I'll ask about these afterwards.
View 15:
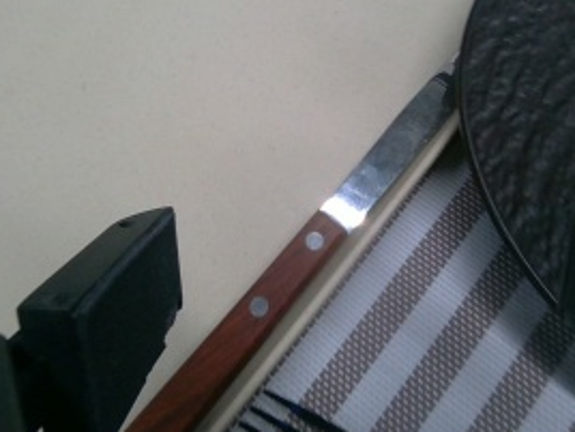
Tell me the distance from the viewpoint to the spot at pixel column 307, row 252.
about 5.9 inches
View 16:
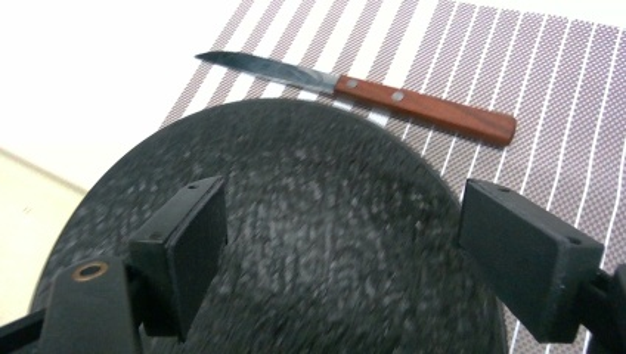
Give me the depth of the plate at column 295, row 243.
about 6.2 inches
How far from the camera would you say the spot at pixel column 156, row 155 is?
about 6.7 inches
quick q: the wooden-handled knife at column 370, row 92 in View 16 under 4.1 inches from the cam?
no
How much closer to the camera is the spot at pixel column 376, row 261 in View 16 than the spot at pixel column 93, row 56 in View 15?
2.3 inches
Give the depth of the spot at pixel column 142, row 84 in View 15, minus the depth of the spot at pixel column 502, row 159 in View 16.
1.0 inches
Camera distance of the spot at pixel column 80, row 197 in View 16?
about 7.7 inches
